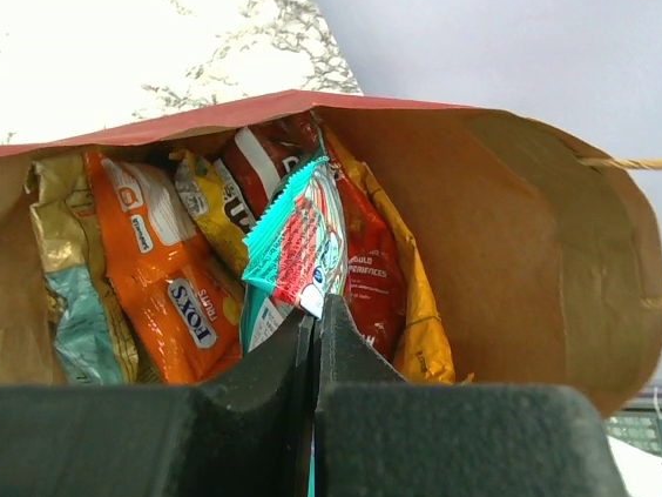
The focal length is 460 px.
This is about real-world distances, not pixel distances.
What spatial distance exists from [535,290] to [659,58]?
0.385 meters

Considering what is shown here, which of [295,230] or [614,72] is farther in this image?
[614,72]

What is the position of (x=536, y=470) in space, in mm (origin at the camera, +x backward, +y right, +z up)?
(-29, 13, -14)

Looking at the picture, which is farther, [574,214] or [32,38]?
[32,38]

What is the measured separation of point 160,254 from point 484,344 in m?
0.199

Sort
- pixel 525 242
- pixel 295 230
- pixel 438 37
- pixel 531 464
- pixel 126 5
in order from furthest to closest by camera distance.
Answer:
pixel 438 37, pixel 126 5, pixel 525 242, pixel 295 230, pixel 531 464

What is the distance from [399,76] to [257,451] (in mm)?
636

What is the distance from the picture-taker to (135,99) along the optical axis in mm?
389

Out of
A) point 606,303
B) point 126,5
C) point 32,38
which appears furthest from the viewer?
point 126,5

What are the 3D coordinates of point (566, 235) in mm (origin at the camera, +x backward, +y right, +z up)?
(-218, 113, 6)

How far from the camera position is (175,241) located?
267 millimetres

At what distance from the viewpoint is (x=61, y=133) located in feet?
1.124

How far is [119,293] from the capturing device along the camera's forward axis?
0.770 feet

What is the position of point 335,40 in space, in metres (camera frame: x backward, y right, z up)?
(-0.596, 0.005, 0.270)

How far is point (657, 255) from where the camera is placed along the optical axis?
0.600 ft

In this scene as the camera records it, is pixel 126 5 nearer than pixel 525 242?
No

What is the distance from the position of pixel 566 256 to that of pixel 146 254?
0.709ft

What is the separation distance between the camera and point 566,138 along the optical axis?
0.179 m

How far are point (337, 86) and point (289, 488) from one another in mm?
568

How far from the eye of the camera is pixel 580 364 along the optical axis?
0.220m

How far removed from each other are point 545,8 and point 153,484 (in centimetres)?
59.4

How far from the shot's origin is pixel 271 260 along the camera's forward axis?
0.407ft

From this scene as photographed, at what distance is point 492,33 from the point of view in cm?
53.5
